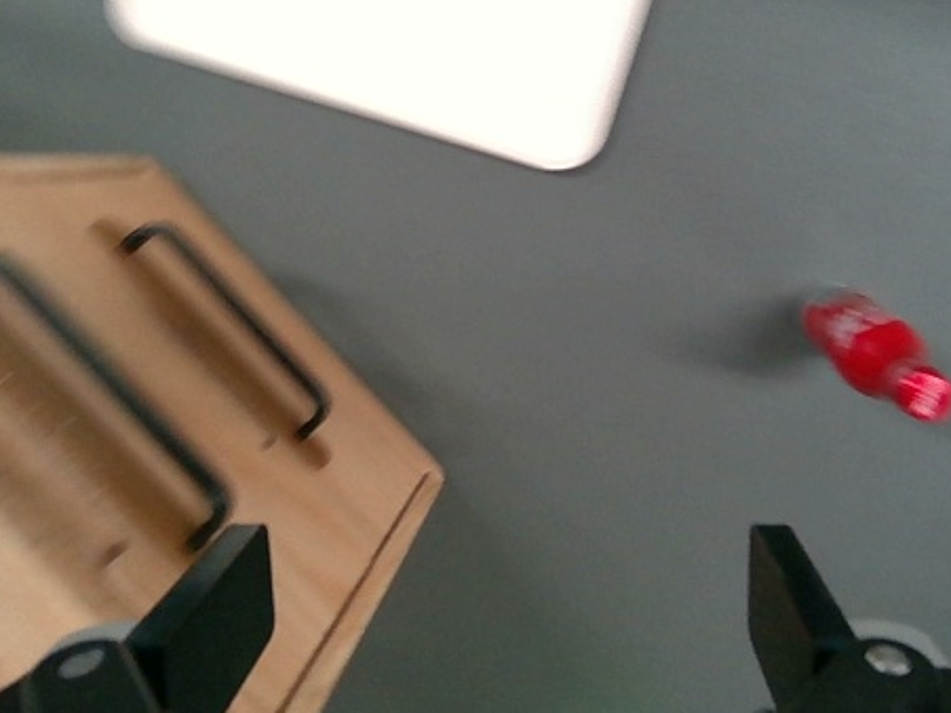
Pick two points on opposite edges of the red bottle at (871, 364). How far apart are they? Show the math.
True span ≈ 5.1 cm
Edges: (851, 385), (909, 327)
Span in the image = √((909 − 851)² + (385 − 327)²) = 82 px
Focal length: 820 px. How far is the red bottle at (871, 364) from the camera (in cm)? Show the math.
Distance = focal length × true span ÷ span in the image = 820 × 5.1 ÷ 82 = 51.0 cm
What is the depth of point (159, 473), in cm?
39.0
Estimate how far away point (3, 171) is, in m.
0.475
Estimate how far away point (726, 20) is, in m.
0.585
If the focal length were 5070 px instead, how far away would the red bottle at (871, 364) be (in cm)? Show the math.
Distance = focal length × true span ÷ span in the image = 5070 × 5.1 ÷ 82 = 315.3 cm
